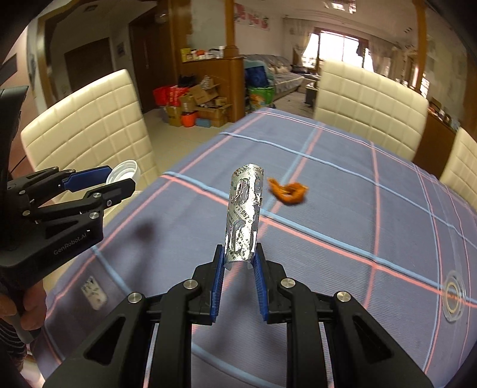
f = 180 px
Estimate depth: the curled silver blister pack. 11.5cm
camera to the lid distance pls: 16.7cm
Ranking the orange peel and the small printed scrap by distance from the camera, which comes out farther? the orange peel
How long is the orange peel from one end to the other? 4.8cm
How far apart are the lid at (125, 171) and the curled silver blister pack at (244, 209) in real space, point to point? 14.0cm
